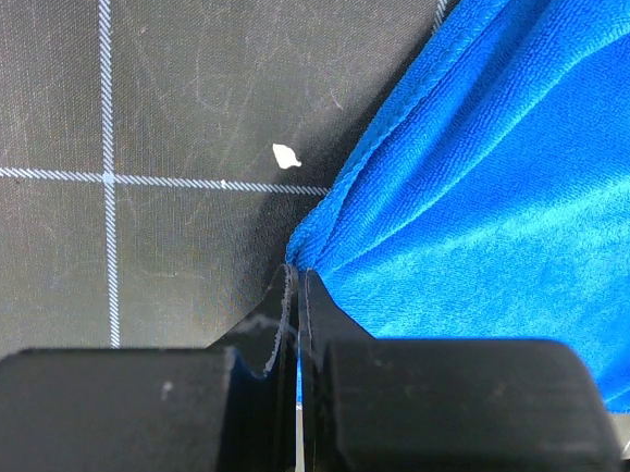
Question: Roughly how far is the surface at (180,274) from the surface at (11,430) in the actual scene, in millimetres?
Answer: 133 millimetres

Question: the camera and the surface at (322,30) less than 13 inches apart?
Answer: yep

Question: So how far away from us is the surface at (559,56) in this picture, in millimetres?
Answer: 134 millimetres

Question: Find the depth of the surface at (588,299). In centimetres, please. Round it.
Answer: 21 centimetres

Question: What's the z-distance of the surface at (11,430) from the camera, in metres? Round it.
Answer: 0.03 metres

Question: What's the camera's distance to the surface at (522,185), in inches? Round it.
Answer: 6 inches

